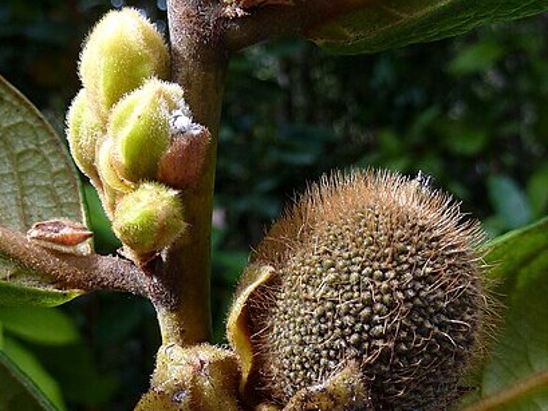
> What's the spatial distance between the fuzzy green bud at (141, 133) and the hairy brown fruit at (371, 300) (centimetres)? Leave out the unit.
3.1
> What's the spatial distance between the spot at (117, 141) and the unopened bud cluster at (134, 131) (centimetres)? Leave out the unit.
0.3
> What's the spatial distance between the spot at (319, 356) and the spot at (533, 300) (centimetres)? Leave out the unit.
4.3
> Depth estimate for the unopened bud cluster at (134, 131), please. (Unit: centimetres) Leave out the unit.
15.4
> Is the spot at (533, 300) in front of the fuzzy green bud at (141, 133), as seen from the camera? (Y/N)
N
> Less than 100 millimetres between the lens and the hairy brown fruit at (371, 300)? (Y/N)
N
